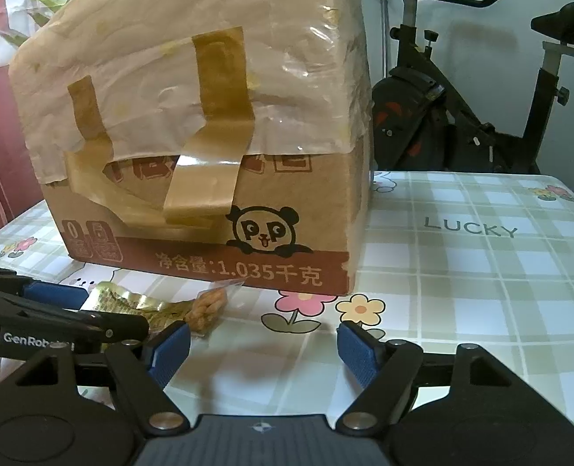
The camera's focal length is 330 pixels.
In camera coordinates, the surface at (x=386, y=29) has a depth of 135.8cm.
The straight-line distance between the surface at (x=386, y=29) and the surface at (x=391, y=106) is 51.7cm.
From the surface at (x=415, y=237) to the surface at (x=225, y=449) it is 25.0cm.
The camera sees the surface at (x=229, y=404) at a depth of 15.0cm.
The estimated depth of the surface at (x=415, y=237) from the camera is 26.4cm.
